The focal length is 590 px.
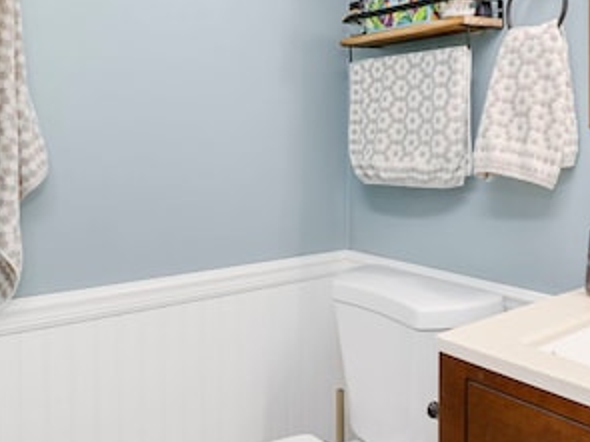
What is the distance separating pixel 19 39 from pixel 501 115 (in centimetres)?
108

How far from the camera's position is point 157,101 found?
5.15 feet

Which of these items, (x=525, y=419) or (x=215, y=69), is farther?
(x=215, y=69)

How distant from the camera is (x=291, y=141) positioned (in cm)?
181

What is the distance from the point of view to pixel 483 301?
4.55 ft

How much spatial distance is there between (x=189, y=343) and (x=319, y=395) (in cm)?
49

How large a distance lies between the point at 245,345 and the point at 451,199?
0.72m

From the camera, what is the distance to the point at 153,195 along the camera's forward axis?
5.24ft

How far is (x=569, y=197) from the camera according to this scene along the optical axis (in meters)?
1.30

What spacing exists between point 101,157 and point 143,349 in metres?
0.50

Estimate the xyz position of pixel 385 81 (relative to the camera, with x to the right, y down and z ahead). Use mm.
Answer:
(262, -405, 1654)

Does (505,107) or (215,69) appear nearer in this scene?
(505,107)

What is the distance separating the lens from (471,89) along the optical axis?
58.5 inches

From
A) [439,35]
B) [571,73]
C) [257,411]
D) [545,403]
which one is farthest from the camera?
[257,411]

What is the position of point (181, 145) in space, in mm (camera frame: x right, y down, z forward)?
(-296, -209, 1621)

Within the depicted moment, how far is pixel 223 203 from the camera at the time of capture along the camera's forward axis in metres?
1.71

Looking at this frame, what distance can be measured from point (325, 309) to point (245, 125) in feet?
2.11

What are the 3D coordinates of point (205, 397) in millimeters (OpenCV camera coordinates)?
(-231, 468, 1733)

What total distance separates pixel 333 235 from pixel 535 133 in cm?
82

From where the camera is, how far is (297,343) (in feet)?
6.17

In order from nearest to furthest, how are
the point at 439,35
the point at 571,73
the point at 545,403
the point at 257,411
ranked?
the point at 545,403
the point at 571,73
the point at 439,35
the point at 257,411

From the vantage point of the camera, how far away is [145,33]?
1.53 metres

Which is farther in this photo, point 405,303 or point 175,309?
point 175,309
